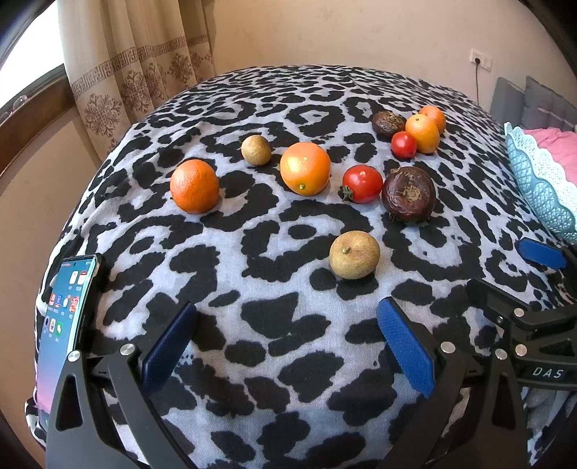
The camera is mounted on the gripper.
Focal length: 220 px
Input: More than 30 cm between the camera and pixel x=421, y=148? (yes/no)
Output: no
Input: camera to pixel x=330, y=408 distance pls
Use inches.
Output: The distance between the lens and pixel x=330, y=408 is 3.1 in.
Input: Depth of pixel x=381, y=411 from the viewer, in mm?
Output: Along the camera's viewing axis, pixel x=381, y=411 is 74 mm out.
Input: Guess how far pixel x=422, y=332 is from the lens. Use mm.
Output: The z-distance from the camera to pixel x=422, y=332 is 72 mm.
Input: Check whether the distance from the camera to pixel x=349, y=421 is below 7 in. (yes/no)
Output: yes
